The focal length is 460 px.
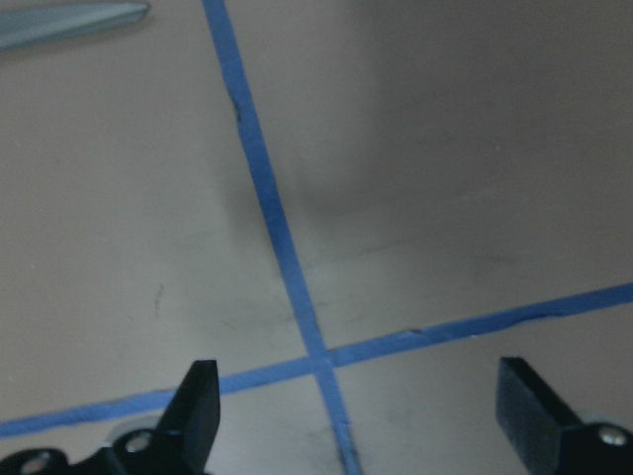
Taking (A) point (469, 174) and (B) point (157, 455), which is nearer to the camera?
(B) point (157, 455)

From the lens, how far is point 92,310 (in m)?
0.226

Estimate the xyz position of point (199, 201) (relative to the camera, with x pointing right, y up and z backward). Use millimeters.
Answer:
(-57, 16, -213)

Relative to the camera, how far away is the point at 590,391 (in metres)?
0.221

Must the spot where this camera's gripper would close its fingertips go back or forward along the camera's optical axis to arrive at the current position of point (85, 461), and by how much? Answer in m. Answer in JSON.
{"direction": "back", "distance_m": 0.057}

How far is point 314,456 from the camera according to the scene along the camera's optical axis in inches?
9.25

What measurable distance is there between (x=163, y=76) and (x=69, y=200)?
0.074 m

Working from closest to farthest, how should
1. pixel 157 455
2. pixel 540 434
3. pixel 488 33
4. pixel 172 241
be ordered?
pixel 157 455, pixel 540 434, pixel 488 33, pixel 172 241

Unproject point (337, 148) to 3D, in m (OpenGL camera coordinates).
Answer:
(0.008, 0.039, -0.205)

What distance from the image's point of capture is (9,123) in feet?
0.694

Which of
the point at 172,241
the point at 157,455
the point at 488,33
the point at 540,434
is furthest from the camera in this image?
the point at 172,241

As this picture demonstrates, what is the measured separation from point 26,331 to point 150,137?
11.9 cm

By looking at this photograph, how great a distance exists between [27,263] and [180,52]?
0.416ft

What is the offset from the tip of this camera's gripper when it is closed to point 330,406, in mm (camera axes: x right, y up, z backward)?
(-7, -27, -69)

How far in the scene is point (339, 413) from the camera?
0.230 meters

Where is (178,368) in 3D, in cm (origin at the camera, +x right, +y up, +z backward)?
(-7.1, -6.6, -22.9)

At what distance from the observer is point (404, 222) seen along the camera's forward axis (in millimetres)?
210

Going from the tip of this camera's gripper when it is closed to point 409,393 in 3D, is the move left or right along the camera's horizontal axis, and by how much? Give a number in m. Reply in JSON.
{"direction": "right", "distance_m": 0.032}

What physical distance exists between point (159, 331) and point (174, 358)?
16mm

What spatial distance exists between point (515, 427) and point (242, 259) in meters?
0.134

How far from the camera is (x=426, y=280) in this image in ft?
0.703

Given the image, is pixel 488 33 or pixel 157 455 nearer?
pixel 157 455

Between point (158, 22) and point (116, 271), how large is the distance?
4.58 inches

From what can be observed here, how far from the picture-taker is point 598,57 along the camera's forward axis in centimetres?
19.3

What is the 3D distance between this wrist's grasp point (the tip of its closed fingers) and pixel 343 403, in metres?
0.073

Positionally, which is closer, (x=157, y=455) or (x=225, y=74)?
(x=157, y=455)

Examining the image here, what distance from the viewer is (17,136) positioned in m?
0.212
